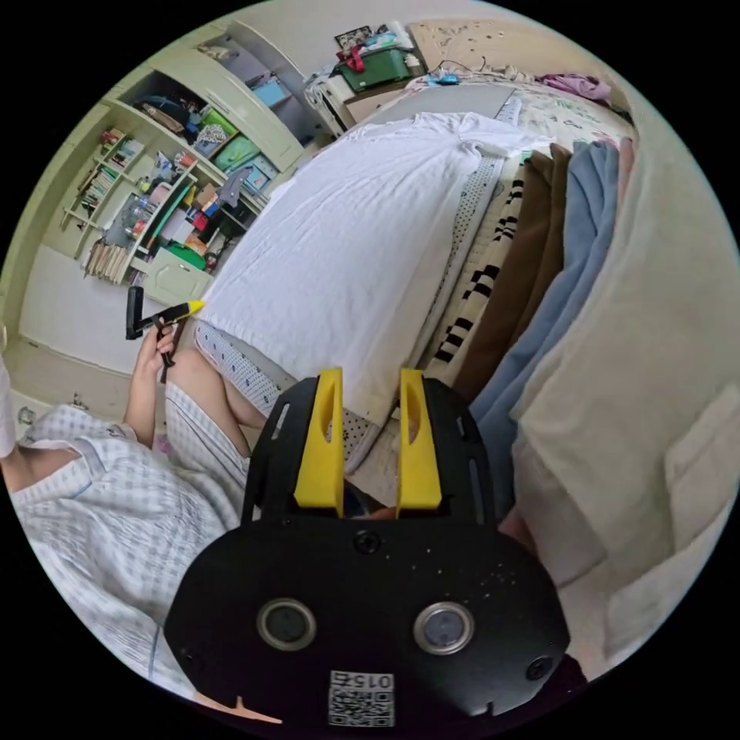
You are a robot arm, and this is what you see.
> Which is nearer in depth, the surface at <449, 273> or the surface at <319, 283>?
The surface at <449, 273> is nearer the lens.
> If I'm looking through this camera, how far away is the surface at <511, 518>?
I'd say 10.0 centimeters.
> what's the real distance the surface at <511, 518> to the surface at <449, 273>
That's roughly 23.2 centimeters.
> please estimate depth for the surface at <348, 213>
Roughly 28.2 centimeters.
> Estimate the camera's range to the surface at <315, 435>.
It's 7.9 centimeters away.
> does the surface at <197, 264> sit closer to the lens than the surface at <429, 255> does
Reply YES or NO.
NO.
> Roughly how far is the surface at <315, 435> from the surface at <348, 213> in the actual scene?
Roughly 34.0 centimeters.
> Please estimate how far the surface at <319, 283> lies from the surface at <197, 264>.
Around 226.4 centimeters.
